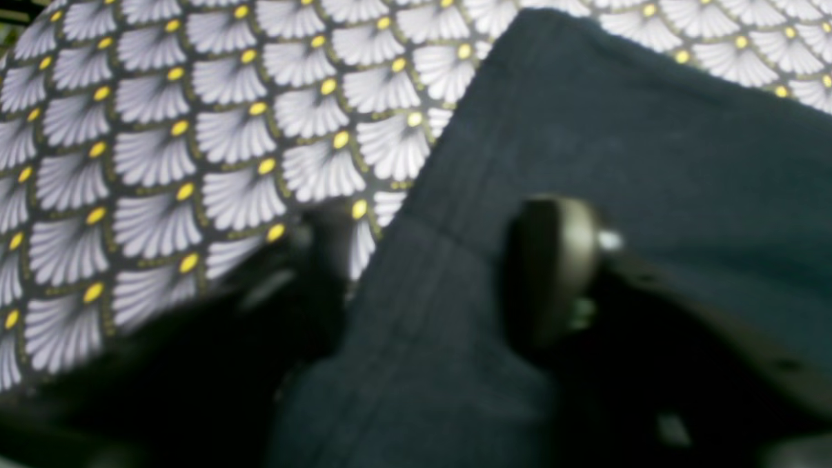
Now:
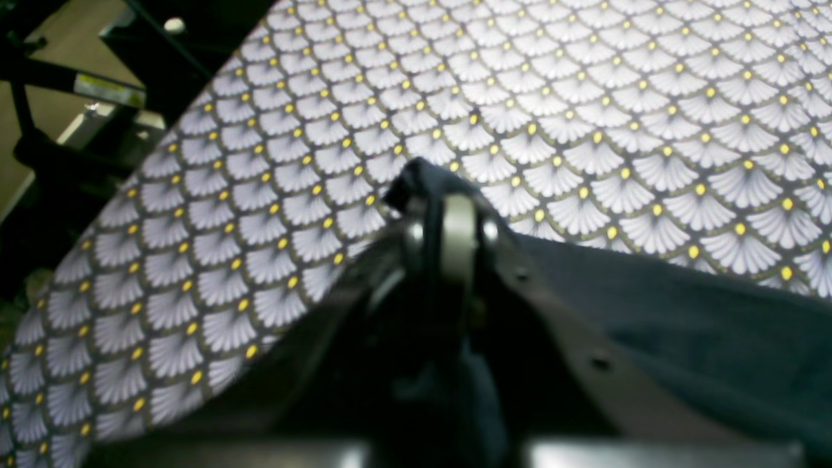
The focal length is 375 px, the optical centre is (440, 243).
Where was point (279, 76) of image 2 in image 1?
[112, 25]
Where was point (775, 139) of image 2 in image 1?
out of view
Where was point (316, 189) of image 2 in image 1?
[95, 290]
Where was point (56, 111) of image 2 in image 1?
out of view
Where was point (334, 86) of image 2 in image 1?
[199, 64]
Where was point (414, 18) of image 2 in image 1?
out of view
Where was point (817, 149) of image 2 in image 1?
out of view
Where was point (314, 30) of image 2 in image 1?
out of view
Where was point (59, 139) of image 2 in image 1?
out of view
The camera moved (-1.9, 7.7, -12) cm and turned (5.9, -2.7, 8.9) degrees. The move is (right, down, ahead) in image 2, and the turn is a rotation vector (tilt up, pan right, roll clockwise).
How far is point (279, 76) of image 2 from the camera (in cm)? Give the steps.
Same point in image 1: (112, 25)
Lens distortion: small
Without the rotation = (112, 25) rotated by (-5.9, 2.7, -8.9) degrees = (131, 128)
Parallax in x = 131 − 279 = -148 px
Pixels from centre = 131 − 440 = -309 px
Depth = (focal length × move right − pixels from centre × move ahead) / parallax = (375 × (-1.9) − (-309) × (-12)) / (-148) = (-712.5 − 3708) / (-148) = -4420.5 / (-148) = 29.9 cm
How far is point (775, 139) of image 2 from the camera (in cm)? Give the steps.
Same point in image 1: out of view, so can't triangulate
Depth by eye ≈ 21.1 cm
